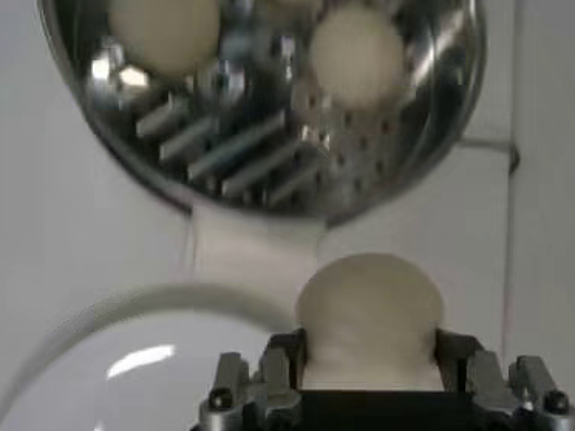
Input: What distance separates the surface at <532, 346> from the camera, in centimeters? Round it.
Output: Measured from the camera, the surface at <532, 346> is 55 centimeters away.
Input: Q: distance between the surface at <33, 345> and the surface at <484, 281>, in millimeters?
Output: The distance separating the surface at <33, 345> and the surface at <484, 281> is roughly 461 millimeters.
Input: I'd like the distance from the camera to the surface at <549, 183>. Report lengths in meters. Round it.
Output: The depth of the surface at <549, 183> is 0.59 meters.
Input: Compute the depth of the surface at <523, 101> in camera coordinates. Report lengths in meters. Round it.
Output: The distance between the lens and the surface at <523, 101> is 0.60 meters.
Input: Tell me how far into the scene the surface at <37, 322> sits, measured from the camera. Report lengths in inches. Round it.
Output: The range from the camera to the surface at <37, 322> is 19 inches.
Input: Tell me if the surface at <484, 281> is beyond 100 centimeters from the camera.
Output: No.
